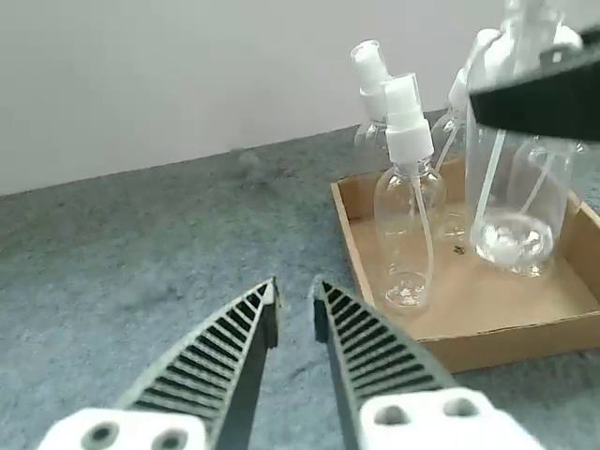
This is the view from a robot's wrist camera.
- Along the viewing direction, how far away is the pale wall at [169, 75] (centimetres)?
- about 41.4 centimetres
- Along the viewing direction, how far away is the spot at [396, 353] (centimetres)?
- about 9.2 centimetres
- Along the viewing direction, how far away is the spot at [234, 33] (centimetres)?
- about 39.7 centimetres
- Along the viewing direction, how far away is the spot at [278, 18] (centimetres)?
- about 39.4 centimetres
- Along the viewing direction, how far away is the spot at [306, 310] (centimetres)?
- about 29.0 centimetres
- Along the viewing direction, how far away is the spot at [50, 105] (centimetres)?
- about 41.8 centimetres
